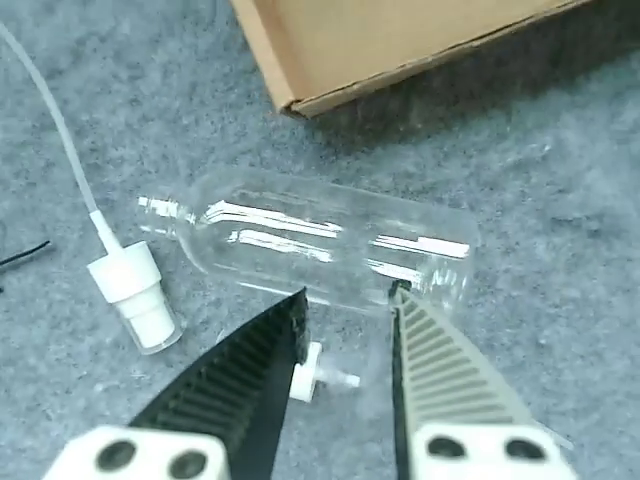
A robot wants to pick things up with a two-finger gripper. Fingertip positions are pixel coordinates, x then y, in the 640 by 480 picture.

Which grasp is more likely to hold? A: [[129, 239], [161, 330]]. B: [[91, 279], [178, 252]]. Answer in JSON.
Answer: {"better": "B", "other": "too_narrow"}

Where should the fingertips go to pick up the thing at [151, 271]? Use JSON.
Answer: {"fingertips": [[97, 296], [189, 261]]}

